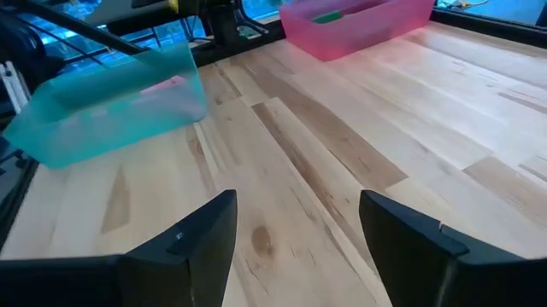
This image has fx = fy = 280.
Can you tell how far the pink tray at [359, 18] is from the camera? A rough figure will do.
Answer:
46 cm.
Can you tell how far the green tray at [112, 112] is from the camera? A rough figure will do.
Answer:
36 cm.
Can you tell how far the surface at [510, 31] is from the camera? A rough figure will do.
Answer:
43 cm.
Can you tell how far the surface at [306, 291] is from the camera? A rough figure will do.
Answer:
21 cm.
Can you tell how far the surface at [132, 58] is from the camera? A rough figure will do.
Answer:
49 cm.
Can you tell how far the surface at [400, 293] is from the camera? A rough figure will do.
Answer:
8 cm.
